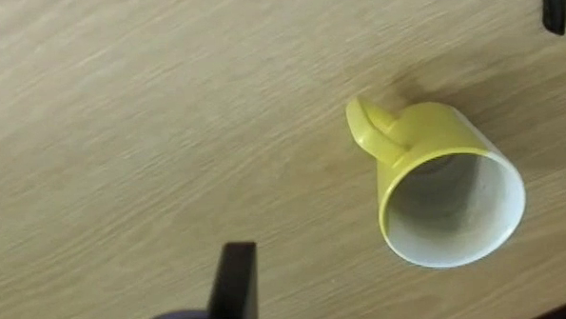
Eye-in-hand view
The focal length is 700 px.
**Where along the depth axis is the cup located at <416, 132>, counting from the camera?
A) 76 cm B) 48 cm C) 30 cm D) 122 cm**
B

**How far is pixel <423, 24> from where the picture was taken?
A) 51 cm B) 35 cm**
A

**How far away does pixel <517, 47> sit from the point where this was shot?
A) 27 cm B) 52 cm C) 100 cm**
B

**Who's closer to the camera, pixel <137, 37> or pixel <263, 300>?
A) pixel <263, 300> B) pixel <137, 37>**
B

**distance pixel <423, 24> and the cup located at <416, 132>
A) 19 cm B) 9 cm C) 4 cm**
B

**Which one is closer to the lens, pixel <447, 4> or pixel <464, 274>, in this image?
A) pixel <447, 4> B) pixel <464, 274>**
A

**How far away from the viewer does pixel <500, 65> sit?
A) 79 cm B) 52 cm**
B

